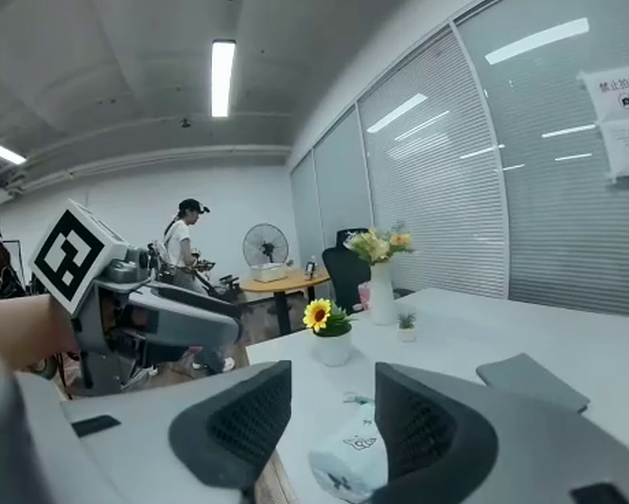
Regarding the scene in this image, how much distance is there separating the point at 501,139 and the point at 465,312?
91.0 cm

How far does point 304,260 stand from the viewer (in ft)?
10.915

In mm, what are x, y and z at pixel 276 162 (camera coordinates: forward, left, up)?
(3388, 655, 1530)

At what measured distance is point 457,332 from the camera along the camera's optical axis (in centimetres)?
54.8

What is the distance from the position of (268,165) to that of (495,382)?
3688mm

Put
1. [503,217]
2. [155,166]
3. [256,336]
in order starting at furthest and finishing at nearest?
1. [155,166]
2. [256,336]
3. [503,217]

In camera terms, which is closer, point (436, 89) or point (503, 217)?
point (503, 217)

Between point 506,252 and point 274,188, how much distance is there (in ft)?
10.567

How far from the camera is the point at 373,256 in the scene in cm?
67.6

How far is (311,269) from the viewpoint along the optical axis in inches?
72.81

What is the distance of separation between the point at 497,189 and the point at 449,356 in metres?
0.933

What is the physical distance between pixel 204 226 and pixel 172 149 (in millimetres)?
1232

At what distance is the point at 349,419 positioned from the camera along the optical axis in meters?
0.320

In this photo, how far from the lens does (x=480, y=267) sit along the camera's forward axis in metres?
0.959

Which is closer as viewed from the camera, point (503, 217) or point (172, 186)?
point (503, 217)

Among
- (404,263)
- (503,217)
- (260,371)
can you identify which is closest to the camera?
(260,371)

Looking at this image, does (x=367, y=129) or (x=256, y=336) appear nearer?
(x=367, y=129)

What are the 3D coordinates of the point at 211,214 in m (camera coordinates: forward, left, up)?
(3.017, 1.586, 0.580)

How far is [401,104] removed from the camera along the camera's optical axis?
126.2 centimetres

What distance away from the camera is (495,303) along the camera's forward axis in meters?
0.674

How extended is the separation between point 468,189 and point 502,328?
82.1 cm

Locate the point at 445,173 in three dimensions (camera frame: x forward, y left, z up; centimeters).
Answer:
(108.6, -79.2, 49.3)

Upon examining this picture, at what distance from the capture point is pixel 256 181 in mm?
3266
